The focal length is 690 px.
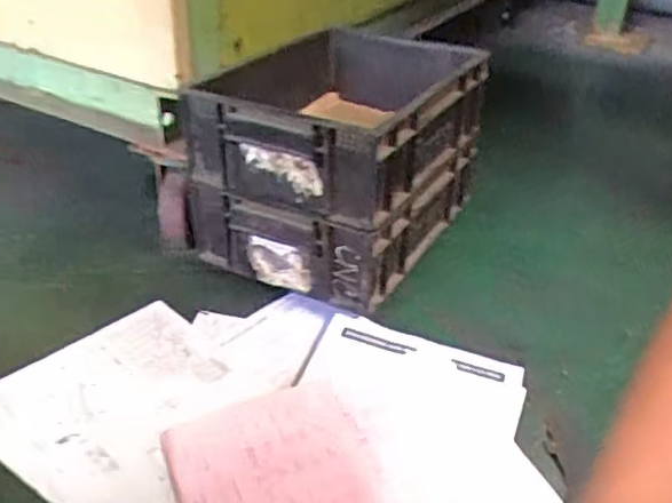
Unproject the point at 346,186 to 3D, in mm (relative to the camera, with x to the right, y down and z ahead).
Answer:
(11, -68, 719)

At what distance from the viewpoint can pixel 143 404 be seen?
26.59 inches

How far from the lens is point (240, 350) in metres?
0.737

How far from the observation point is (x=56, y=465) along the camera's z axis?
2.019 ft

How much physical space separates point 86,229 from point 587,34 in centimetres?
161.1

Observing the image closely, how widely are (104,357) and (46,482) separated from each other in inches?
5.93

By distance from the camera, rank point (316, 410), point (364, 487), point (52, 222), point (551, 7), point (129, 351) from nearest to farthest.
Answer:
point (364, 487) → point (316, 410) → point (129, 351) → point (52, 222) → point (551, 7)

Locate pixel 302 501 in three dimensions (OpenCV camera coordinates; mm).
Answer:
(-28, 209, 574)

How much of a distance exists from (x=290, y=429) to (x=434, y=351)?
191mm

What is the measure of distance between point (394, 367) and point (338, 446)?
13.1cm

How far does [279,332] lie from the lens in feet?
2.537

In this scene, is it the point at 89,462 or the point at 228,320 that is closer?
the point at 89,462

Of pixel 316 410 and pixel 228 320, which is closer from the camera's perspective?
pixel 316 410

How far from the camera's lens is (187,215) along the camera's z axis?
2.690 ft

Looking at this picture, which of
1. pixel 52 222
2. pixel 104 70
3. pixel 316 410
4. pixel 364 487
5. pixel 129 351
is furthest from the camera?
pixel 52 222

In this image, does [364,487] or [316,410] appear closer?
[364,487]

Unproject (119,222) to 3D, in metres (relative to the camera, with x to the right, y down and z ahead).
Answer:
(-0.319, -0.043, 1.021)

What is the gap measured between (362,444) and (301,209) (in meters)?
0.253

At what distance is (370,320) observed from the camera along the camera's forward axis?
77.2cm

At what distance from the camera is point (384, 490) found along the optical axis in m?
0.588

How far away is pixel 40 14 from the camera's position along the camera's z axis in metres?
0.892

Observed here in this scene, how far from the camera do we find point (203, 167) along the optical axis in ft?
2.505

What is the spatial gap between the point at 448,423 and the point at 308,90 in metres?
0.581
